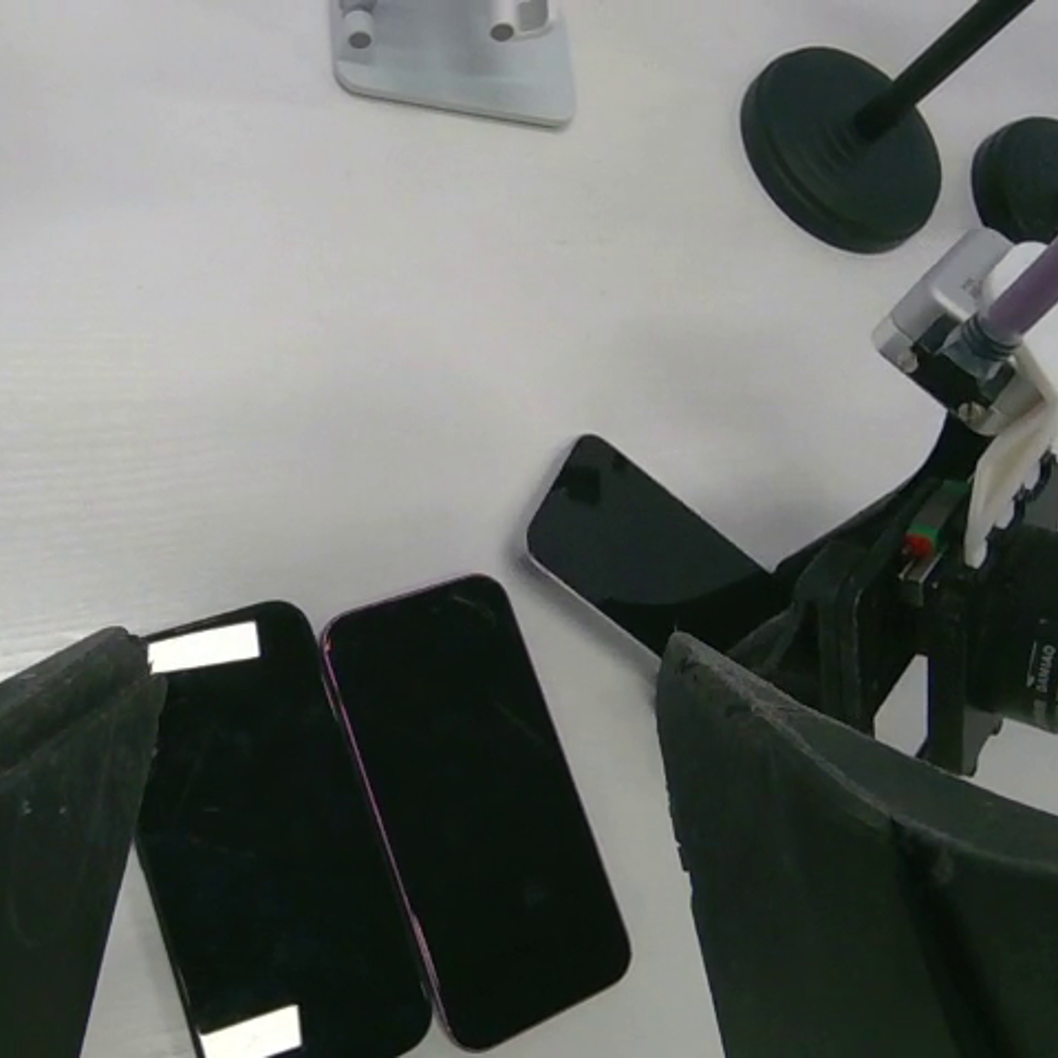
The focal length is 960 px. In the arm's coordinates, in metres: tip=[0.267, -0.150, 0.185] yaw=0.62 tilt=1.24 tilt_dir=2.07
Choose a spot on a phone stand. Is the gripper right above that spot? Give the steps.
Phone stand: pixel (468, 56)
Where the gripper would land: (251, 758)
Error right in the image: about 0.072 m
Error up in the image: about 0.302 m
Image right, in the arm's axes = (cos(yaw), sin(yaw)) = (cos(0.62), sin(0.62)) = (0.814, 0.581)
Image up, in the arm's axes = (-sin(yaw), cos(yaw)) = (-0.581, 0.814)
Move = error right * image right + error up * image up = 0.072 * (0.814, 0.581) + 0.302 * (-0.581, 0.814) = (-0.117, 0.288) m
Target = tip + move = (0.267, -0.150) + (-0.117, 0.288) = (0.150, 0.138) m
Length of the move = sqrt((-0.117)^2 + 0.288^2) = 0.311 m
Lined up (within 0.02 m)? 0.311 >= 0.02, so no
